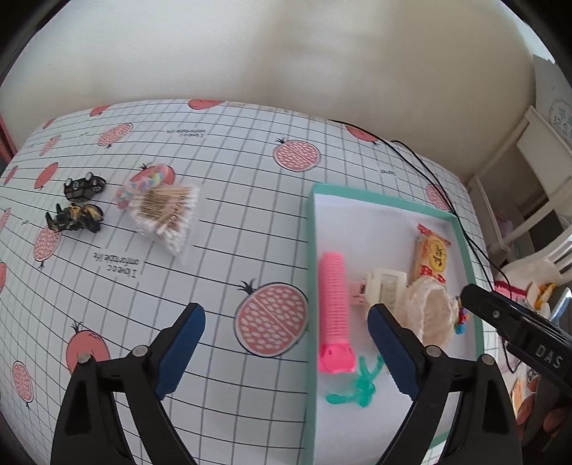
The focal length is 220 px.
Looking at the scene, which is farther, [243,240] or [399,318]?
[243,240]

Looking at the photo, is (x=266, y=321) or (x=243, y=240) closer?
(x=266, y=321)

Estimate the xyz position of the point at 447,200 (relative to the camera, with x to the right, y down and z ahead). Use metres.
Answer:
(0.295, -0.082, 0.314)

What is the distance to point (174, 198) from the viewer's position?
0.191 m

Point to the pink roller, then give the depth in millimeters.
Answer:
[334, 315], 169 millimeters

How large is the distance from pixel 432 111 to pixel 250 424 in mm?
579

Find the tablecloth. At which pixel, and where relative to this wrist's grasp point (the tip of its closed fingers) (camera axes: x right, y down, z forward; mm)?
[214, 214], offset (-75, -68, 92)

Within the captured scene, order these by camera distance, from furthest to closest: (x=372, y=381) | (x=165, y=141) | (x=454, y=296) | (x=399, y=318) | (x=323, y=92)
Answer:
(x=323, y=92) → (x=165, y=141) → (x=454, y=296) → (x=372, y=381) → (x=399, y=318)

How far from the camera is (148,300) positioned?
0.564ft

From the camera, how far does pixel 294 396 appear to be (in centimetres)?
15.8

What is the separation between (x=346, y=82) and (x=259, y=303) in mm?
414

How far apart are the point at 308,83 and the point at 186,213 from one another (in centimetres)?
35.1

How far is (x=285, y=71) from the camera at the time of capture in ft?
1.065

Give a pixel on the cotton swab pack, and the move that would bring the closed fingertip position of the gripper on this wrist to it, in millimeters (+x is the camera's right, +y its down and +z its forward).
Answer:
(163, 214), offset (-112, -64, 49)

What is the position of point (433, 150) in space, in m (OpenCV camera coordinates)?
(0.350, -0.225, 0.397)

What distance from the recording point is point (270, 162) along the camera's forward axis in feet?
0.885

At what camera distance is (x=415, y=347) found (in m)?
0.068

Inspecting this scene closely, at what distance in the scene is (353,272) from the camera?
21.6cm

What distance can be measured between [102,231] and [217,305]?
0.168m

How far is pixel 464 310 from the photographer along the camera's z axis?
0.571 feet
